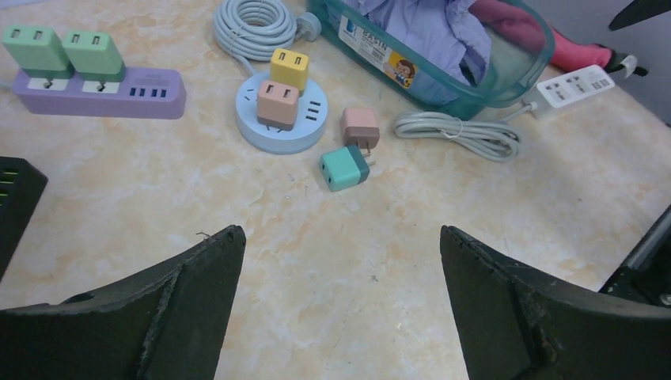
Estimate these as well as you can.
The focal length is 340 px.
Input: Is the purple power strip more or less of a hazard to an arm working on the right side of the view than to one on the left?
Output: Less.
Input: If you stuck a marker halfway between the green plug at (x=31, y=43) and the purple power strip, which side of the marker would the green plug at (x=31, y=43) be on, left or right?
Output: Left.
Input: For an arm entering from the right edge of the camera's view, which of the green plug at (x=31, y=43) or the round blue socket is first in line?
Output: The round blue socket.
